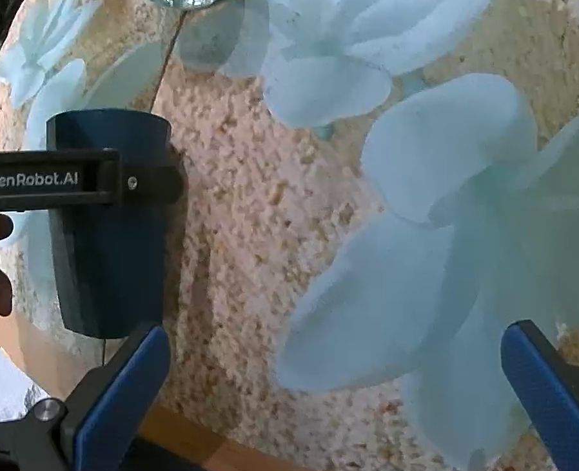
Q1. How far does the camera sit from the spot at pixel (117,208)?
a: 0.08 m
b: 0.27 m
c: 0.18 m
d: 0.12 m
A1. c

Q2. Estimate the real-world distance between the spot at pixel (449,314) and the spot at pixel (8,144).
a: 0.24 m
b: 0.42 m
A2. b

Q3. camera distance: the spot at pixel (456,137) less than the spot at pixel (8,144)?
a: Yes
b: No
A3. a

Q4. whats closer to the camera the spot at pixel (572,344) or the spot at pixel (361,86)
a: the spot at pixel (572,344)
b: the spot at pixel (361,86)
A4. a

